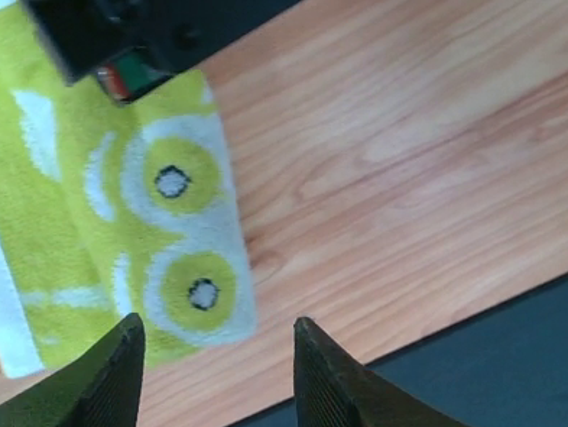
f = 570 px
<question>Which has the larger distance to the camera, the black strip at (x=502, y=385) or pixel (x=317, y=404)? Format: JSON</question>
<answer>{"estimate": "black strip at (x=502, y=385)"}</answer>
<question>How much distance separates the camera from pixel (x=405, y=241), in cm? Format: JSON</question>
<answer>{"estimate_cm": 21.4}</answer>
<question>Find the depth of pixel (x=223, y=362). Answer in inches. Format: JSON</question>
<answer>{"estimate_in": 8.8}</answer>
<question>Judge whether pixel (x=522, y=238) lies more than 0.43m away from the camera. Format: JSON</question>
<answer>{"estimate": false}</answer>
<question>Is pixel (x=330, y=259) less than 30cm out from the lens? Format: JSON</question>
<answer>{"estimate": true}</answer>
